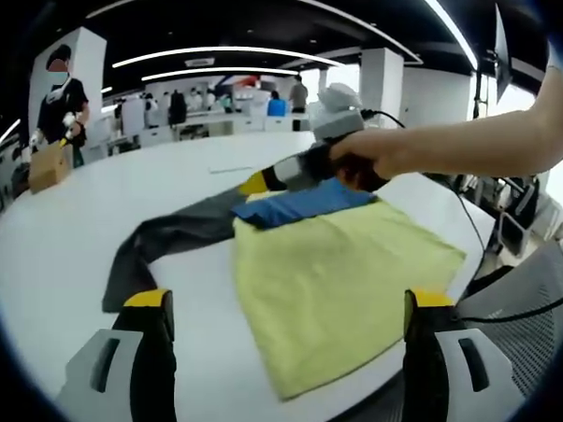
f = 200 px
<question>Say how far the spot at (x=295, y=263) is from the dark grey sleeve seen at (x=166, y=237).</question>
<answer>Measured in 3D, the distance from the spot at (x=295, y=263) to the dark grey sleeve seen at (x=166, y=237) is 7.7 inches.</answer>
<question>Report the depth value at the dark grey sleeve seen at (x=166, y=237).</question>
<answer>By my estimate, the dark grey sleeve seen at (x=166, y=237) is 10.5 inches from the camera.</answer>
<question>Determine whether the spot at (x=237, y=127) or the spot at (x=295, y=263) is closer to the camera.</question>
<answer>Between the spot at (x=237, y=127) and the spot at (x=295, y=263), the lens is nearest to the spot at (x=295, y=263).</answer>
<question>Depth estimate for the spot at (x=160, y=118), please.</question>
<answer>By my estimate, the spot at (x=160, y=118) is 71.8 inches from the camera.</answer>
<question>The spot at (x=427, y=288) is how far from the camera?</question>
<answer>The range from the camera to the spot at (x=427, y=288) is 8.0 inches.</answer>
<question>Which one is more distant from the lens: the spot at (x=315, y=46) or the spot at (x=340, y=373)?</question>
<answer>Comparing the spot at (x=315, y=46) with the spot at (x=340, y=373), the object at greater depth is the spot at (x=315, y=46).</answer>
<question>Find the depth of the spot at (x=411, y=119).</question>
<answer>The spot at (x=411, y=119) appears at a camera distance of 141.3 inches.</answer>
